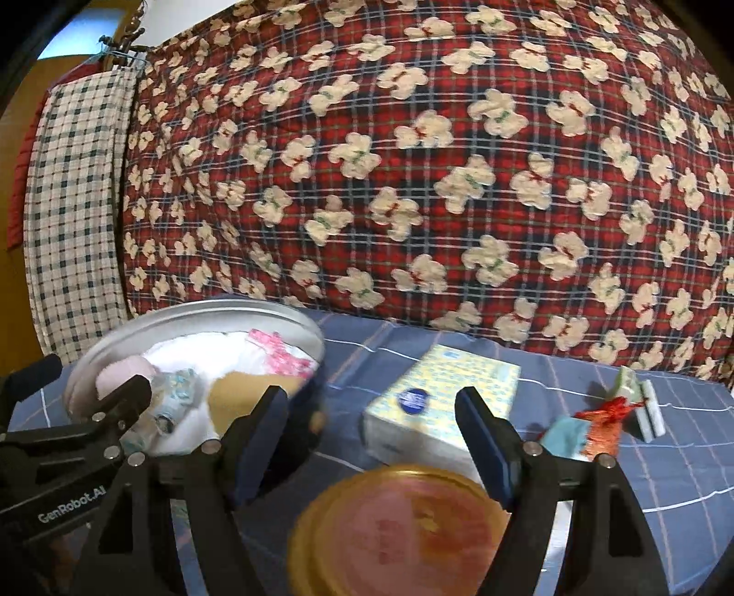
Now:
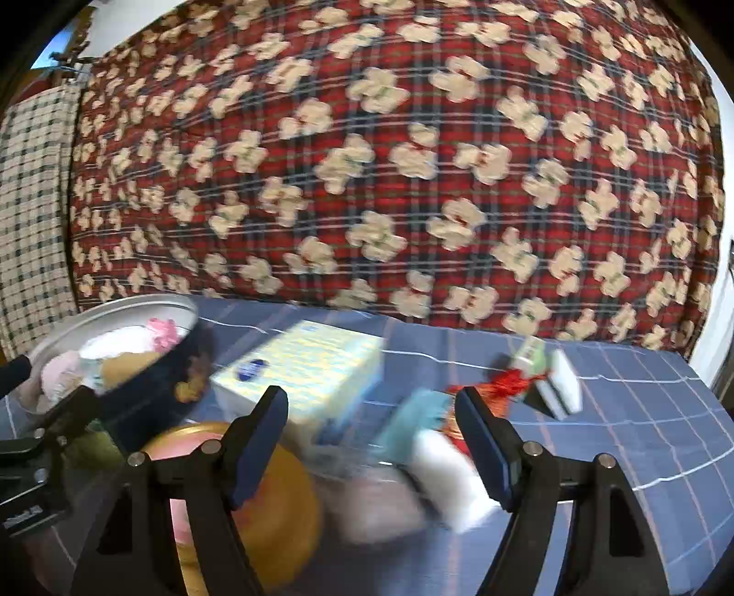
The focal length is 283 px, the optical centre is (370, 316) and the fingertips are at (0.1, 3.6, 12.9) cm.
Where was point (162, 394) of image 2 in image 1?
[300, 426]
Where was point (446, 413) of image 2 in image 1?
[585, 438]
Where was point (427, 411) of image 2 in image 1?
[576, 437]
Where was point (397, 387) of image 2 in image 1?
[518, 412]
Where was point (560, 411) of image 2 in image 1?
[649, 434]
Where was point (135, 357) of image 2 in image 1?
[252, 380]
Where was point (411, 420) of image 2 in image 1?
[561, 445]
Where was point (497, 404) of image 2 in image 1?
[613, 429]
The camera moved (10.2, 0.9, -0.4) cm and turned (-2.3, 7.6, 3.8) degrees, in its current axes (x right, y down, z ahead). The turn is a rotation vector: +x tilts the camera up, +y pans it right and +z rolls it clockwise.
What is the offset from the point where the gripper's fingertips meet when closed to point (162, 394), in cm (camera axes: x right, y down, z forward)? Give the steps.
In image 1: (300, 426)
Lens distortion: too large to triangulate
Depth by eye ≈ 17.9 cm
Right of the camera ≈ -17.1 cm
Down from the camera ≈ 6.4 cm
From the fingertips = (right, down, depth) − fingertips = (-17.1, 6.4, 17.9) − (0.1, 3.6, 12.9) = (-17.2, 2.8, 5.0) cm
Between the fingers? no
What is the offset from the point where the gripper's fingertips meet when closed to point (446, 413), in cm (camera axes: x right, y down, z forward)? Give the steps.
In image 1: (585, 438)
Lens distortion: too large to triangulate
Depth by eye ≈ 19.4 cm
Right of the camera ≈ 5.6 cm
Down from the camera ≈ 7.2 cm
From the fingertips = (right, down, depth) − fingertips = (5.6, 7.2, 19.4) − (0.1, 3.6, 12.9) = (5.5, 3.6, 6.5) cm
Between the fingers? no
